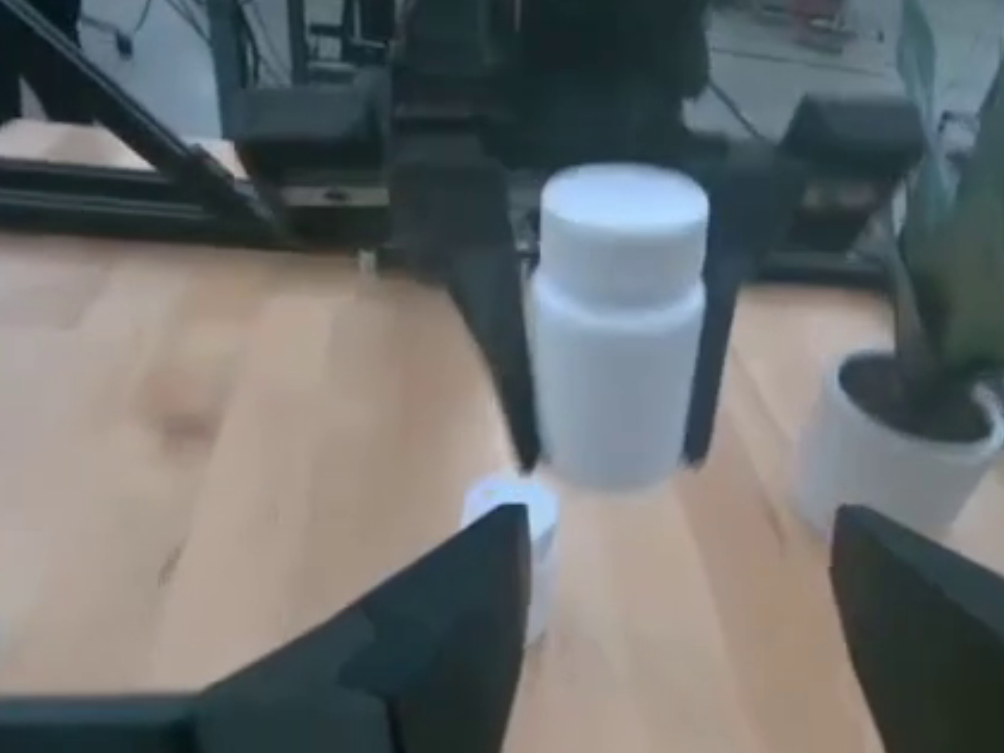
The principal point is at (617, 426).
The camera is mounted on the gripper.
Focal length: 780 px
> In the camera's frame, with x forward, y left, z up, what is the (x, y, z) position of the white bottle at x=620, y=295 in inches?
(6.1, 0.0, 1.0)
